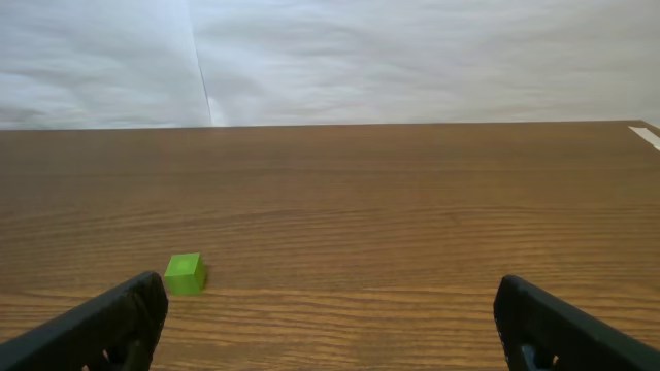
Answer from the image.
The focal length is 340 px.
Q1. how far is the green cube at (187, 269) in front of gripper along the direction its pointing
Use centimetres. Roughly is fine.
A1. 15 cm

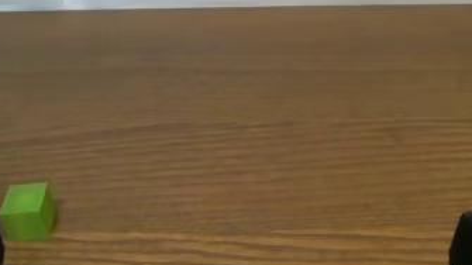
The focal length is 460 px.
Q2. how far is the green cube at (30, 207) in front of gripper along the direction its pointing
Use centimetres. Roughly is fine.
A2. 15 cm

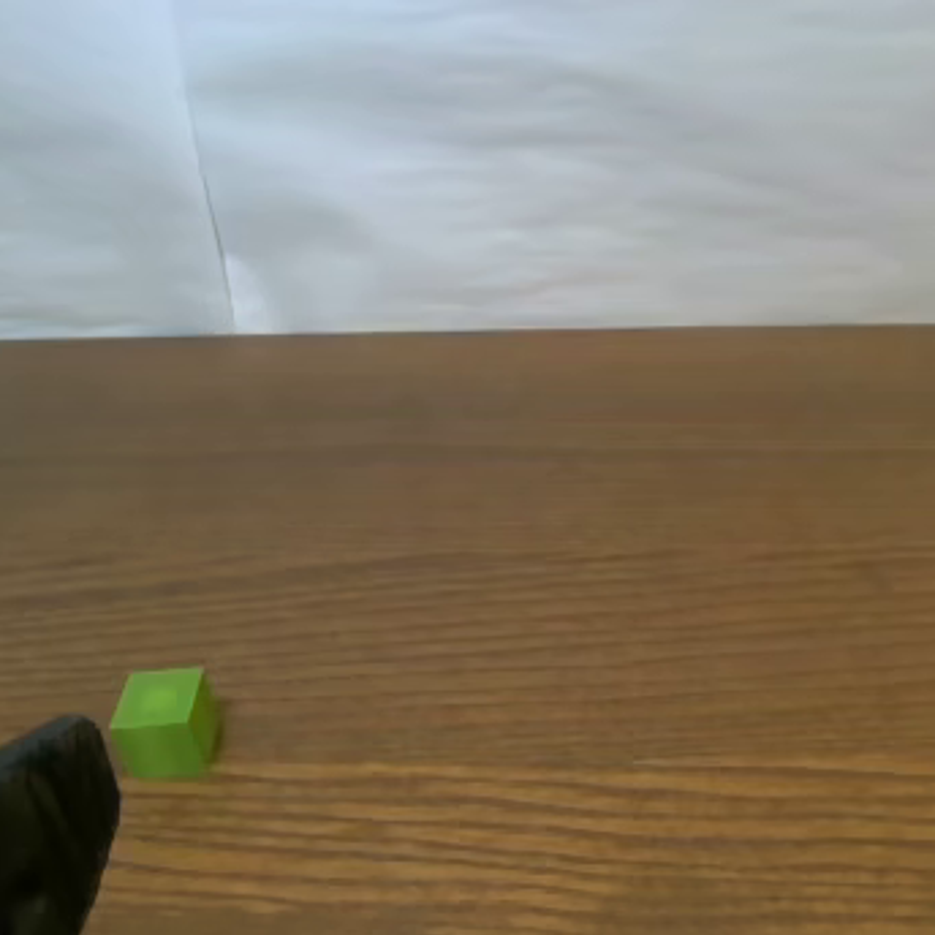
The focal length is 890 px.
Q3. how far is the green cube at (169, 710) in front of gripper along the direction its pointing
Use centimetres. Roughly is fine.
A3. 15 cm

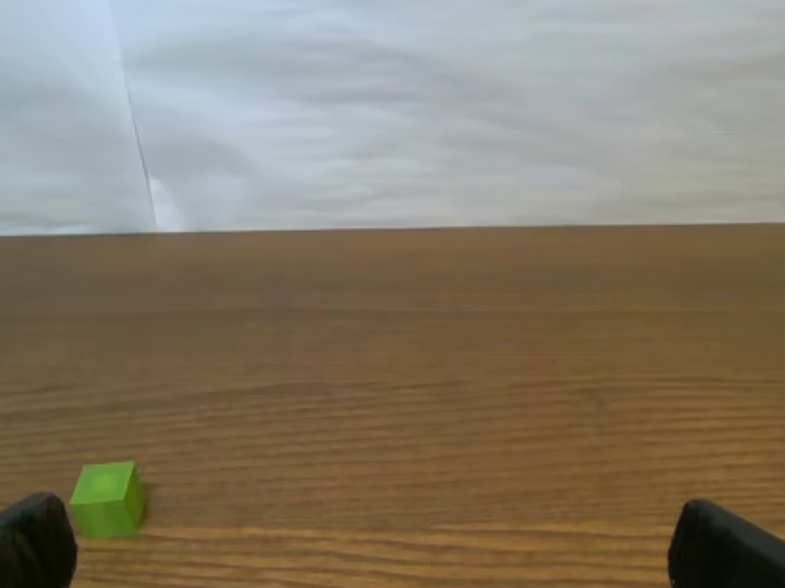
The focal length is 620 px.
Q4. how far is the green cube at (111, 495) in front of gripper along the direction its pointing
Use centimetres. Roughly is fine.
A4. 15 cm

